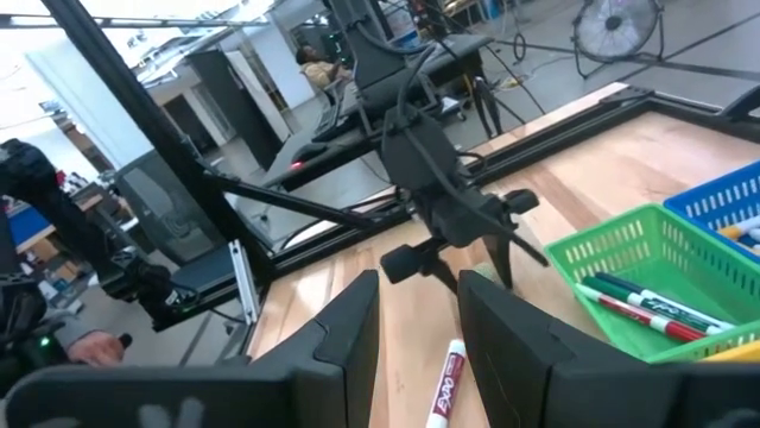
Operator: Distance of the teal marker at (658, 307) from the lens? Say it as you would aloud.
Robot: thirty-two centimetres
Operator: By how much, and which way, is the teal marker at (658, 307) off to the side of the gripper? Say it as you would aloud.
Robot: twenty-two centimetres to the right
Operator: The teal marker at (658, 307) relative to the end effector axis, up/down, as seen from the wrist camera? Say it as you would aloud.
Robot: thirteen centimetres down
